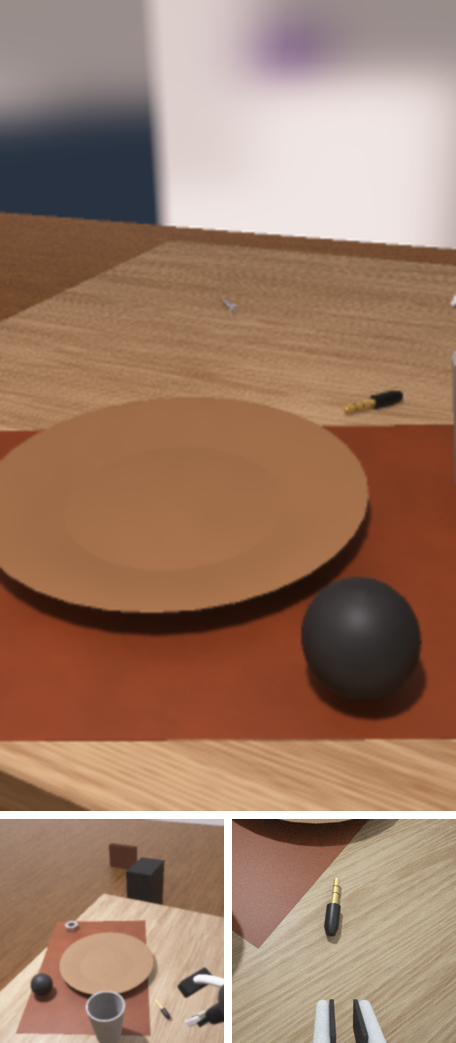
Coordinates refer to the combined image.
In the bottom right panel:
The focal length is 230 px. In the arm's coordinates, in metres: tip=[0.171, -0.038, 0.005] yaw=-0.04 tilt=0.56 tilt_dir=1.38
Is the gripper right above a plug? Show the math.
Plug: pixel (333, 911)
Where the gripper would land: (328, 1020)
Offset right in the picture ≈ 0.003 m
Offset up in the picture ≈ 0.087 m
Picture right, in the arm's axes = (cos(yaw), sin(yaw)) = (cos(-0.04), sin(-0.04)) = (0.999, -0.040)
Picture up, in the arm's axes = (-sin(yaw), cos(yaw)) = (0.040, 0.999)
Move = offset right · picture right + offset up · picture up = 0.003 · (0.999, -0.040) + 0.087 · (0.040, 0.999) = (0.006, 0.087) m
New position = tip + move = (0.171, -0.038) + (0.006, 0.087) = (0.177, 0.049) m
Distance to move = √(0.006² + 0.087²) = 0.087 m
Lined up (within 0.02 m)? 0.087 ≥ 0.02, so no
